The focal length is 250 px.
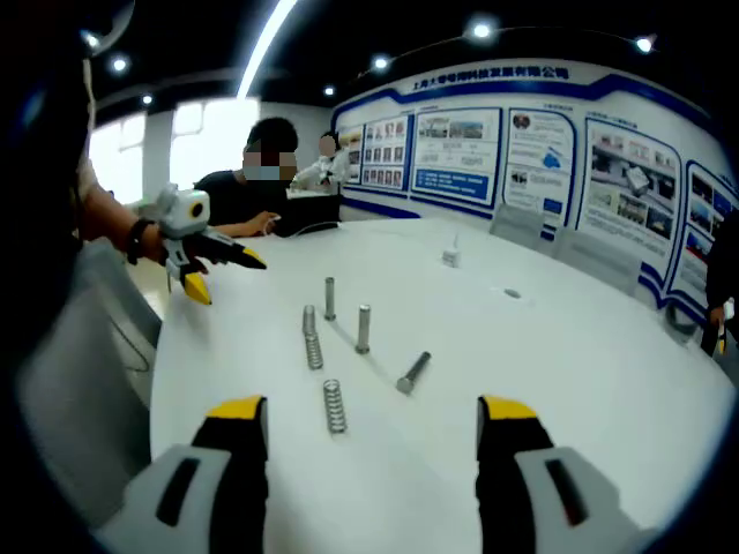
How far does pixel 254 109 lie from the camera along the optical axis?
3248 millimetres

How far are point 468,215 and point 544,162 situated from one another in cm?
103.6

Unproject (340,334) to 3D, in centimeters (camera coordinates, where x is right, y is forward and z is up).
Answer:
(-4.1, 29.4, -6.1)

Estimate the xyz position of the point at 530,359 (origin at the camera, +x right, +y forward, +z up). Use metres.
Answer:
(0.206, 0.259, -0.098)

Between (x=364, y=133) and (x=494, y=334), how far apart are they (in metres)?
4.083

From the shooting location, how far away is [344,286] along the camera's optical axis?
0.415 meters

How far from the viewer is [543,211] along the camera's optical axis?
1676 millimetres

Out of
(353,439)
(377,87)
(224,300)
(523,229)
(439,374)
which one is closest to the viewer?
(353,439)

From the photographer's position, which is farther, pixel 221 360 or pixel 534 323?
pixel 534 323

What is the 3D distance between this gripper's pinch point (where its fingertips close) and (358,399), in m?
0.092

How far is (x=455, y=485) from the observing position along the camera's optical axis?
12.6 cm

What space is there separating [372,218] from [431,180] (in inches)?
54.43

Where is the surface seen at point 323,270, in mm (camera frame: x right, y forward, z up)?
(-99, 474, 29)

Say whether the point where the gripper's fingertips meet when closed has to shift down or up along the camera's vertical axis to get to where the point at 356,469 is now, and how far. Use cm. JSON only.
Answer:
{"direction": "down", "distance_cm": 7.3}

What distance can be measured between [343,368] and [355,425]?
71 mm

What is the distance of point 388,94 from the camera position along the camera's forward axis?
9.135 feet

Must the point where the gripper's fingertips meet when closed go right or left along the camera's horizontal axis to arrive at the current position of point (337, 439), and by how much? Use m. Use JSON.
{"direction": "left", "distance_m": 0.033}

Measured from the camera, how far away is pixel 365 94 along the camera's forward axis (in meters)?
3.188

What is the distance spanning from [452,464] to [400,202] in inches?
131.45

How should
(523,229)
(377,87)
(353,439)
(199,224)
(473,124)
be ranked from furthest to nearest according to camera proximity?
(377,87)
(473,124)
(523,229)
(199,224)
(353,439)

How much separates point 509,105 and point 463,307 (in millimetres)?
2405

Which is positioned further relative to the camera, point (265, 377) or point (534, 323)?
point (534, 323)

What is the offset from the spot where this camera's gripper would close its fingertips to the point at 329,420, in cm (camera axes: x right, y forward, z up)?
(-4.1, 5.2, -5.1)

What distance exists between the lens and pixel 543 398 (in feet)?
0.647

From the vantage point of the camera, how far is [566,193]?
1.439 metres

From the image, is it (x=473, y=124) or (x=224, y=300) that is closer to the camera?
(x=224, y=300)

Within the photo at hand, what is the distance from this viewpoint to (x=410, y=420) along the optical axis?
18.5cm
